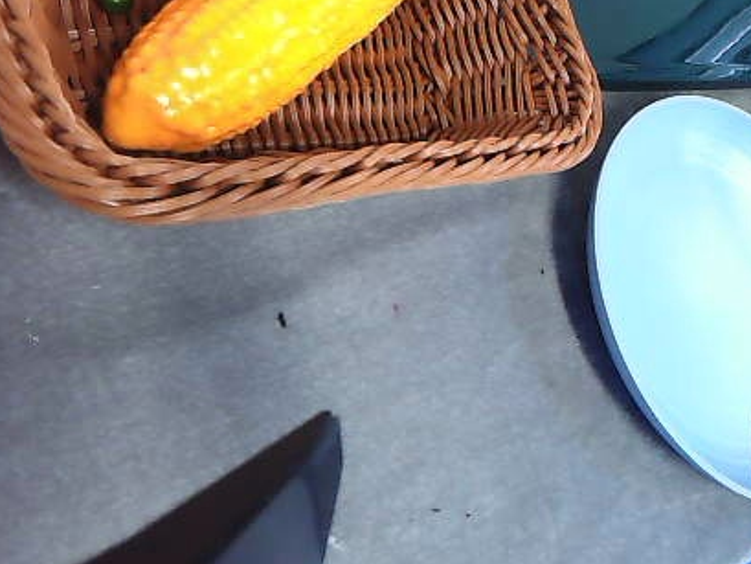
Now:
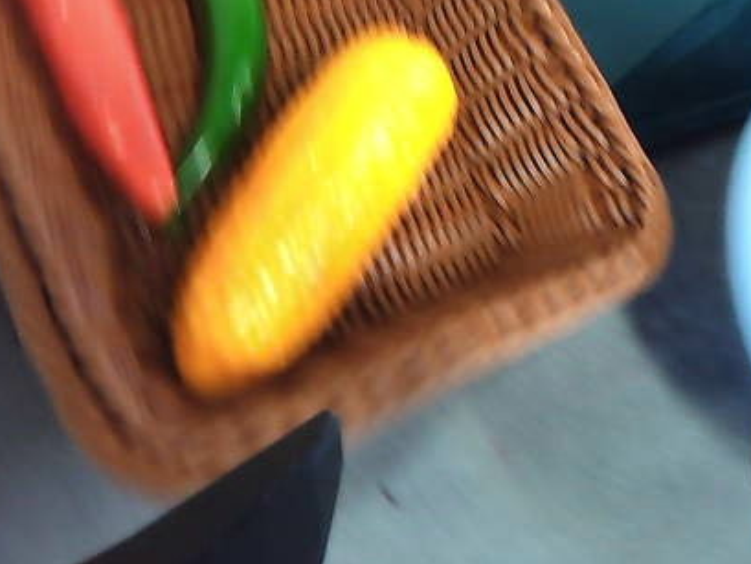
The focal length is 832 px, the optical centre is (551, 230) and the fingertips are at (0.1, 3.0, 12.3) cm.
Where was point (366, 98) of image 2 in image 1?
out of view
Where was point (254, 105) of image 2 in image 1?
out of view
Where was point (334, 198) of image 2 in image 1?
[294, 0]
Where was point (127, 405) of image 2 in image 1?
[68, 114]
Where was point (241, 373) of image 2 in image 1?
[173, 131]
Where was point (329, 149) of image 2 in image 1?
out of view
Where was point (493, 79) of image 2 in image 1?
out of view
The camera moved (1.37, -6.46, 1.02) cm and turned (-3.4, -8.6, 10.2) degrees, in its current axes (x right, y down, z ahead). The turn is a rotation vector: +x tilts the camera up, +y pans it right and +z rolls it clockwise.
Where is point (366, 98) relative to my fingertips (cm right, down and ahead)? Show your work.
Match in image 1: out of view, so can't triangulate
Estimated depth ~ 27.3 cm
Right of the camera = (x - centre x) * depth / focal length = (366 - 551) * 27.3 / 832 = -6.1 cm
Down from the camera = (y - centre y) * depth / focal length = (98 - 230) * 27.3 / 832 = -4.3 cm
From the fingertips = (right, down, depth) - fingertips = (-6.1, -4.3, 27.3) - (0.1, 3.0, 12.3) = (-6.2, -7.3, 15.0) cm
If I closed now, would that point be between the fingertips? no
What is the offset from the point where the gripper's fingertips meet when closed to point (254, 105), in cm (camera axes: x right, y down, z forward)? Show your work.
Match in image 1: out of view, so can't triangulate
Estimated depth ~ 29.2 cm
Right of the camera = (x - centre x) * depth / focal length = (254 - 551) * 29.2 / 832 = -10.4 cm
Down from the camera = (y - centre y) * depth / focal length = (105 - 230) * 29.2 / 832 = -4.4 cm
From the fingertips = (right, down, depth) - fingertips = (-10.4, -4.4, 29.2) - (0.1, 3.0, 12.3) = (-10.5, -7.4, 16.9) cm
If I closed now, would that point be between the fingertips? no
